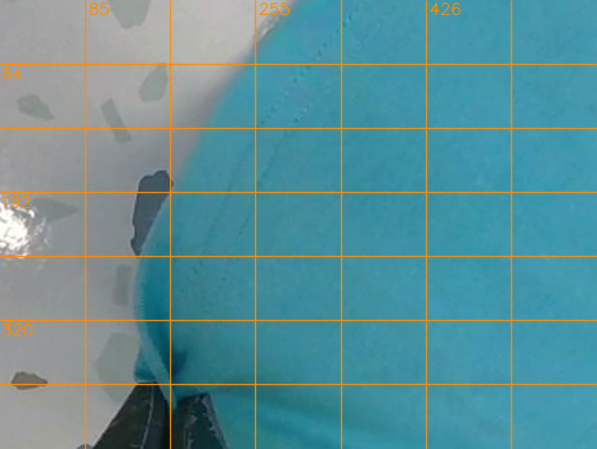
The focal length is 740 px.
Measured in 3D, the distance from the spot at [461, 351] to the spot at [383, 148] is 2.3 inches.
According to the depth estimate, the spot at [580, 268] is 7.9 inches from the camera.
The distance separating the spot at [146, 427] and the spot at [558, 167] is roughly 5.1 inches.
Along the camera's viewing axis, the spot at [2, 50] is 6.6 inches out.
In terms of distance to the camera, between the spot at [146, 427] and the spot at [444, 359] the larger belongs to the spot at [444, 359].
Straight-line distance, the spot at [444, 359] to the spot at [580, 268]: 1.7 inches.
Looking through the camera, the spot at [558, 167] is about 7.6 inches away.
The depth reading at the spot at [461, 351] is 7.9 inches.
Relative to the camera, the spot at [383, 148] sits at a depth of 7.3 inches.
